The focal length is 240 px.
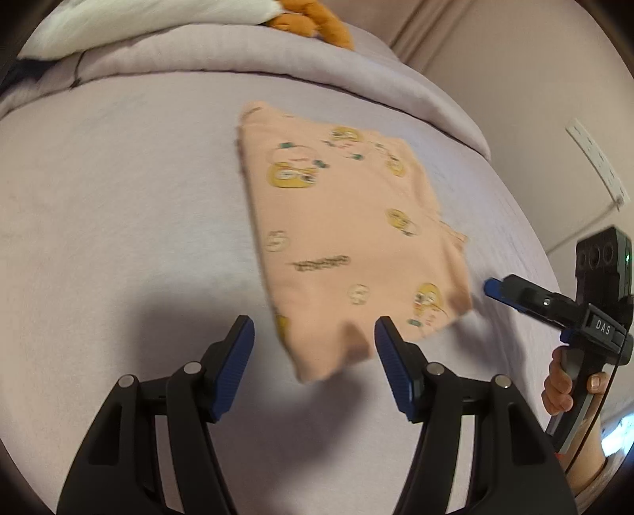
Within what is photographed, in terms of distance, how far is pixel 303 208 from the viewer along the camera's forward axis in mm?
147

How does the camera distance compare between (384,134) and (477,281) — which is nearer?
(477,281)

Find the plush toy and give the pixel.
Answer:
(312, 23)

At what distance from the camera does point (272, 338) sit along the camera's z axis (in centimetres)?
12.2

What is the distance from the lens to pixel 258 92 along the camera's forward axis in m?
0.256

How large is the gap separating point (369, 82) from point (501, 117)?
36.18 inches

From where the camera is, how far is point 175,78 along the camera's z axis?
0.732 feet

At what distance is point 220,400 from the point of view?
2.57 inches

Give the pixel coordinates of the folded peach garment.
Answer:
(349, 246)

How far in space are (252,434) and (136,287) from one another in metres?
0.096

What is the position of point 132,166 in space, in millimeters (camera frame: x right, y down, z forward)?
(-138, -70, 134)

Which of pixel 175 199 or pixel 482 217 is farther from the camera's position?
pixel 482 217

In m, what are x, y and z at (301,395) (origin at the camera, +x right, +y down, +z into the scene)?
(-0.008, 0.070, 0.112)

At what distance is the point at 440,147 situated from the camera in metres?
0.407

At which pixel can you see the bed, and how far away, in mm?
(118, 221), 114 mm

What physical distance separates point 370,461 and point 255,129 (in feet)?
0.796

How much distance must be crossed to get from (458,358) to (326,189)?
16.5 cm

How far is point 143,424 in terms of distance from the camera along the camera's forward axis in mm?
48

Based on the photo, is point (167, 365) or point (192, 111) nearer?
point (167, 365)

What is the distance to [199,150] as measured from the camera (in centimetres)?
16.7
